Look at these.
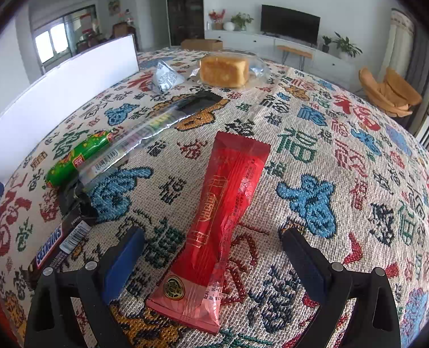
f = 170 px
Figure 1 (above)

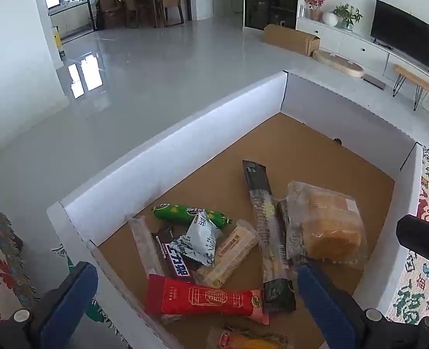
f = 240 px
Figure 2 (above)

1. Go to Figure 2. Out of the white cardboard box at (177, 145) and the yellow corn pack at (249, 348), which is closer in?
yellow corn pack
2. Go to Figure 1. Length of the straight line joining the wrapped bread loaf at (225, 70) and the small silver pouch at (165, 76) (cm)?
9.1
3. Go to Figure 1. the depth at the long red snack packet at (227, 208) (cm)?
9.2
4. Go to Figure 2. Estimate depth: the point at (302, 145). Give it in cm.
42.4
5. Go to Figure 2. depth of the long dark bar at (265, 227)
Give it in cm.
28.8
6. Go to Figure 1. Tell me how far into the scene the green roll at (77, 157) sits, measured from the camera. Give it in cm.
13.8
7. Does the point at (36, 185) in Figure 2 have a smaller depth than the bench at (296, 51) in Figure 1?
Yes
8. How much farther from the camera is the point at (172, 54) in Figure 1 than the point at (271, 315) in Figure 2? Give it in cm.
21.3
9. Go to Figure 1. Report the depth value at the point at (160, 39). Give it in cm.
295.2
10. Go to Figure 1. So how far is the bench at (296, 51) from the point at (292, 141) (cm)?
239.8
